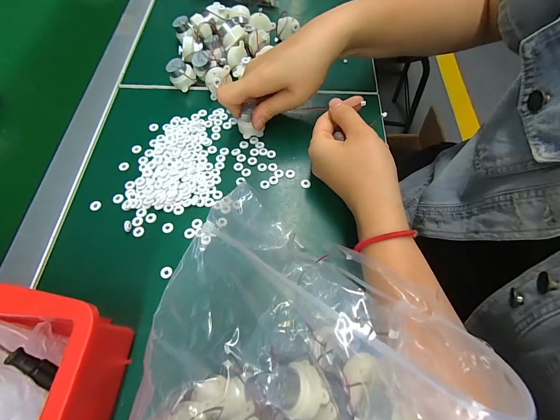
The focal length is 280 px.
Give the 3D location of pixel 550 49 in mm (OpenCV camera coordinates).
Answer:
(202, -120, 209)

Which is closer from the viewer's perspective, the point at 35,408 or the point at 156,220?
the point at 35,408

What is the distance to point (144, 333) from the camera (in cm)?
24.3

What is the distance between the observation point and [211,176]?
31.2cm

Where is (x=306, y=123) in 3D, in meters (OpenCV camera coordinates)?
(0.034, -0.111, 0.361)

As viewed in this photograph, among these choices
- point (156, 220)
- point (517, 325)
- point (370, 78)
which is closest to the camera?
point (517, 325)

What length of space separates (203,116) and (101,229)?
0.176 m

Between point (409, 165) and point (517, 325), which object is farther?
point (409, 165)

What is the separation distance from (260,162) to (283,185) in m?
0.039

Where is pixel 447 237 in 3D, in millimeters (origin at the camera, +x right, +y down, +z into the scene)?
(197, 32, 328)

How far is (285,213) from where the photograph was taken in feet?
0.974

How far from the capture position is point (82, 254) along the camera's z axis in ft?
0.895

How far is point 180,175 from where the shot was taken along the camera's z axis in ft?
1.001

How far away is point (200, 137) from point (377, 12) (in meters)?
0.231

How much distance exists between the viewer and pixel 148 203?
0.294 m

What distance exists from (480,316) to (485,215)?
0.323 ft

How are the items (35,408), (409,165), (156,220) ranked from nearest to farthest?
(35,408) < (156,220) < (409,165)

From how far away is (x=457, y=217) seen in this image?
0.325 m

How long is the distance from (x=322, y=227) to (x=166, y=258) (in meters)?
0.156

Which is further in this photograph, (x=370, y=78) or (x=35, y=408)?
(x=370, y=78)

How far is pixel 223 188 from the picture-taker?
307mm

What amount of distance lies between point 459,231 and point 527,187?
97 millimetres

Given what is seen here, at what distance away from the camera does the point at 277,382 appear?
7.12 inches
